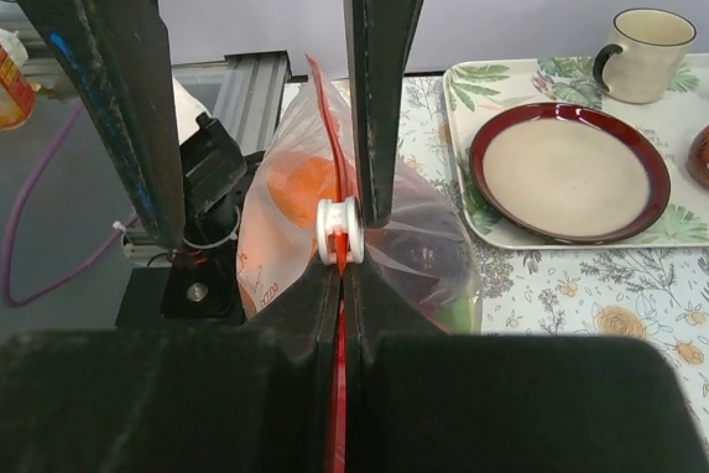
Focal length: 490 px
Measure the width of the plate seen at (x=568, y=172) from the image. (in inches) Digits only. 7.9
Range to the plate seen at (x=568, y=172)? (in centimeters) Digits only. 52.9
